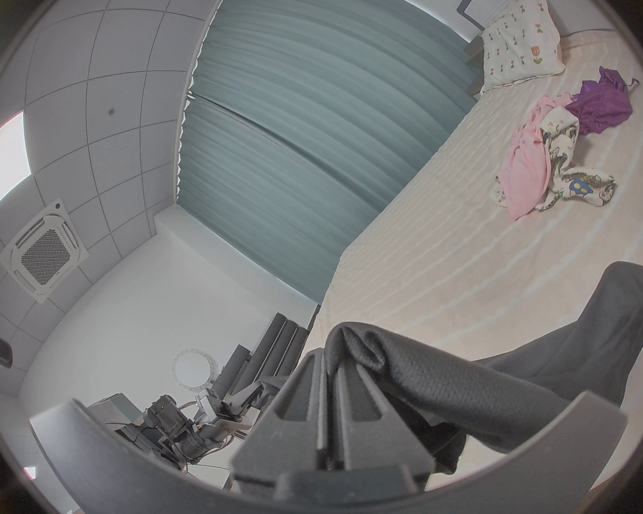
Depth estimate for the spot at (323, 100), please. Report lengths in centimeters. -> I'd say 123.1 cm.
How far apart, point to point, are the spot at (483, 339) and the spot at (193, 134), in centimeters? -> approx 287.9 cm
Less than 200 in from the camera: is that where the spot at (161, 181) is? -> Yes
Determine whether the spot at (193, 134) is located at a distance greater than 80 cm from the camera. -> Yes
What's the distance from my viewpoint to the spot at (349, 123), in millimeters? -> Close to 1297 mm.
